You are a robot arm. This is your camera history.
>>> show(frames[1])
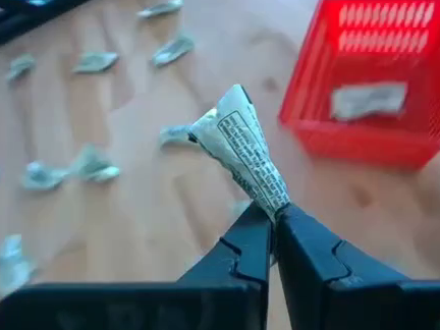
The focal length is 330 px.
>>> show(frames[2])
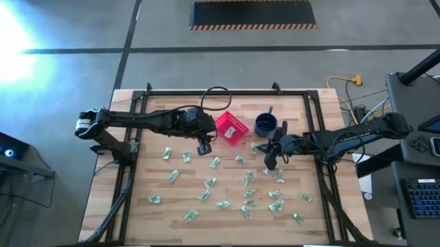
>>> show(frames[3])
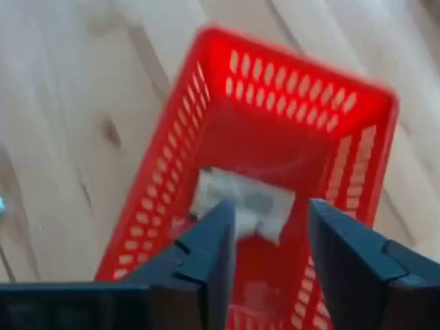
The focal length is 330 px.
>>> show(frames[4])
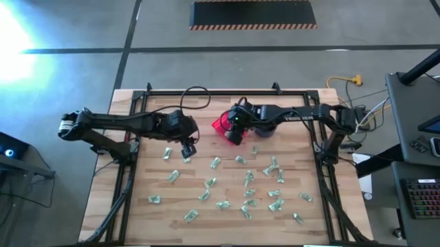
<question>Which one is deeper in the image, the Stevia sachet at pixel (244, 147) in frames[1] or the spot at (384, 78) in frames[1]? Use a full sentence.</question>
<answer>Of the spot at (384, 78) in frames[1] and the Stevia sachet at pixel (244, 147) in frames[1], the more distant from the viewpoint is the spot at (384, 78) in frames[1].</answer>
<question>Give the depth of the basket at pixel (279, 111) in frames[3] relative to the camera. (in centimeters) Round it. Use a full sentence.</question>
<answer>The basket at pixel (279, 111) in frames[3] is at a depth of 22 cm.</answer>
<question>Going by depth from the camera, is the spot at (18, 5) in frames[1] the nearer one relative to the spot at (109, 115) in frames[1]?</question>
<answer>No.</answer>
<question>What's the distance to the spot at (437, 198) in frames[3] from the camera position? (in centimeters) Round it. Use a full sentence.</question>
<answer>The camera is separated from the spot at (437, 198) in frames[3] by 22 cm.</answer>
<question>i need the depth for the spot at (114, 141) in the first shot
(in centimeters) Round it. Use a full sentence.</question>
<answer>The image puts the spot at (114, 141) in the first shot at a depth of 35 cm.</answer>
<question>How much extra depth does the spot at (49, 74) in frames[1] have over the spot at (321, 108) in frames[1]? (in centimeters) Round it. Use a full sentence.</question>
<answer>The distance from the camera to the spot at (49, 74) in frames[1] exceeds that to the spot at (321, 108) in frames[1] by 18 cm.</answer>
